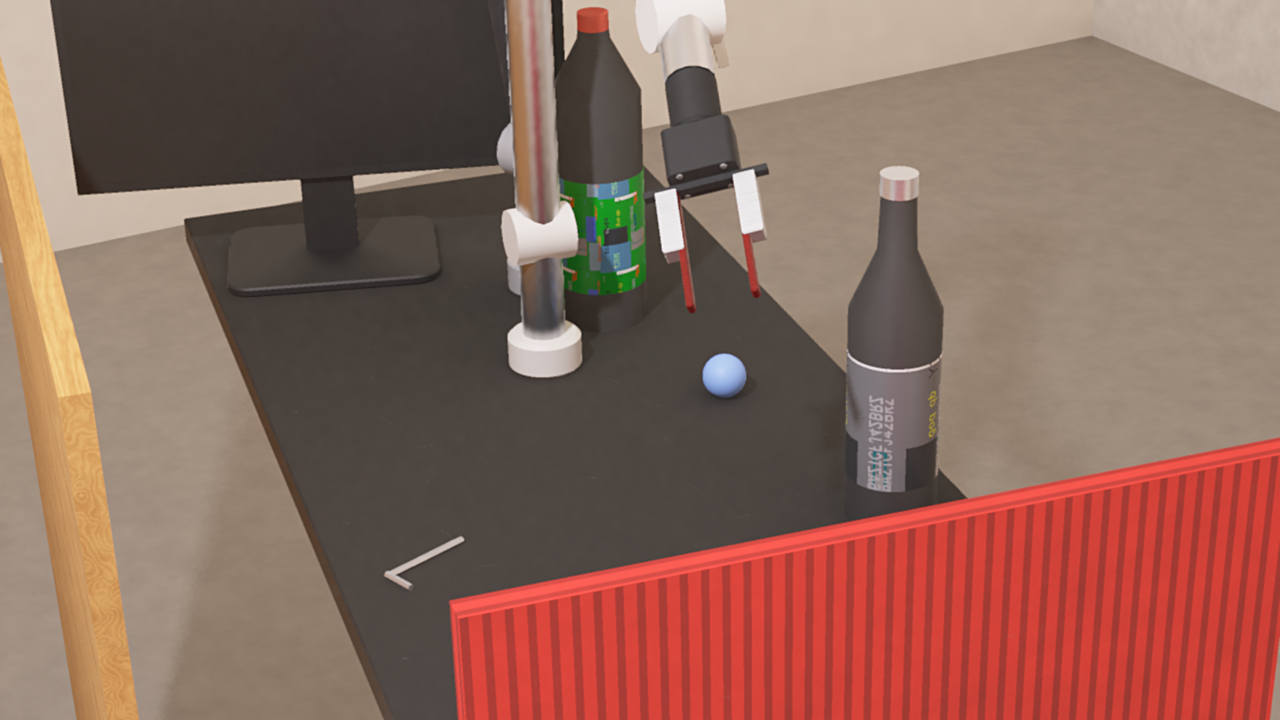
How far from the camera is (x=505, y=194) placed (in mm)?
2537

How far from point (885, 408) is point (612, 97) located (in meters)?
0.48

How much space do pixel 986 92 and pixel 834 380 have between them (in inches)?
144.53

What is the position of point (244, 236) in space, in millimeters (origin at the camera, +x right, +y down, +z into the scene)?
(-426, -133, 2418)

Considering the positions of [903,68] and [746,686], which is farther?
[903,68]

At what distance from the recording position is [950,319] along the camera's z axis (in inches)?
174.32

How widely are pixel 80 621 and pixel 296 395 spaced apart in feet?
1.26

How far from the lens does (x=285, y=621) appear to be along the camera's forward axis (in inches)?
137.41

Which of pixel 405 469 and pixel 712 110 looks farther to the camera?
pixel 405 469

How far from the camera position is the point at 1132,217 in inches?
191.95

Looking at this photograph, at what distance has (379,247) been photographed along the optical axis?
238.1cm

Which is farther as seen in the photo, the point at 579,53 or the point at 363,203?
the point at 363,203

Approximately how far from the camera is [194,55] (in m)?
2.26

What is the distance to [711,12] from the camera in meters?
1.77

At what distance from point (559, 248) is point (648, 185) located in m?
0.50

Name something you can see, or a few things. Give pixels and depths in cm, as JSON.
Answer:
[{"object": "monitor", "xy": [287, 116], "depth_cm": 230.2}, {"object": "ball", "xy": [724, 375], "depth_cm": 204.2}]

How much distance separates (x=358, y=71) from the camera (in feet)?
7.52

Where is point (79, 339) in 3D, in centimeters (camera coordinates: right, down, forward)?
(-110.8, -4.1, 444.4)
